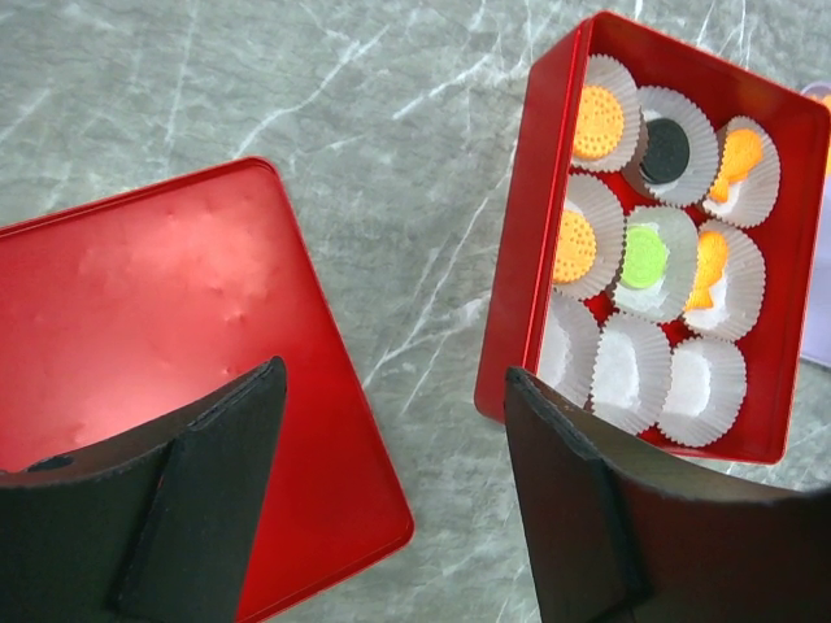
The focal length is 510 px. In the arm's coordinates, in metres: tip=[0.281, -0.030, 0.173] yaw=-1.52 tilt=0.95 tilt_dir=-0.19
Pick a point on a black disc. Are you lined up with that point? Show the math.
Black disc: at (665, 162)
Going straight down, the gripper lands at: (319, 351)
Error right in the image ≈ 0.238 m
Error up in the image ≈ 0.133 m
Image right, in the arm's axes = (cos(yaw), sin(yaw)) = (cos(-1.52), sin(-1.52)) = (0.051, -0.999)
Image up, in the arm's axes = (-sin(yaw), cos(yaw)) = (0.999, 0.051)
Move = error right · image right + error up · image up = 0.238 · (0.051, -0.999) + 0.133 · (0.999, 0.051) = (0.145, -0.231) m
Goal = tip + move = (0.281, -0.030) + (0.145, -0.231) = (0.426, -0.261) m
Length of the move = √(0.145² + (-0.231)²) = 0.273 m
Lined up (within 0.02 m)? 0.273 ≥ 0.02, so no
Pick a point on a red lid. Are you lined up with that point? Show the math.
Red lid: at (148, 295)
Going straight down, the gripper lands at: (319, 351)
Error right in the image ≈ -0.093 m
Error up in the image ≈ 0.031 m
Image right, in the arm's axes = (cos(yaw), sin(yaw)) = (cos(-1.52), sin(-1.52)) = (0.051, -0.999)
Image up, in the arm's axes = (-sin(yaw), cos(yaw)) = (0.999, 0.051)
Move = error right · image right + error up · image up = -0.093 · (0.051, -0.999) + 0.031 · (0.999, 0.051) = (0.026, 0.094) m
Goal = tip + move = (0.281, -0.030) + (0.026, 0.094) = (0.307, 0.064) m
Length of the move = √(0.026² + 0.094²) = 0.098 m
Lined up (within 0.02 m)? 0.098 ≥ 0.02, so no
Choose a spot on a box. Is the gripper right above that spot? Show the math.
Box: at (729, 91)
Going straight down, the gripper lands at: (319, 351)
Error right in the image ≈ 0.265 m
Error up in the image ≈ 0.177 m
Image right, in the arm's axes = (cos(yaw), sin(yaw)) = (cos(-1.52), sin(-1.52)) = (0.051, -0.999)
Image up, in the arm's axes = (-sin(yaw), cos(yaw)) = (0.999, 0.051)
Move = error right · image right + error up · image up = 0.265 · (0.051, -0.999) + 0.177 · (0.999, 0.051) = (0.190, -0.256) m
Goal = tip + move = (0.281, -0.030) + (0.190, -0.256) = (0.471, -0.286) m
Length of the move = √(0.190² + (-0.256)²) = 0.319 m
Lined up (within 0.02 m)? 0.319 ≥ 0.02, so no
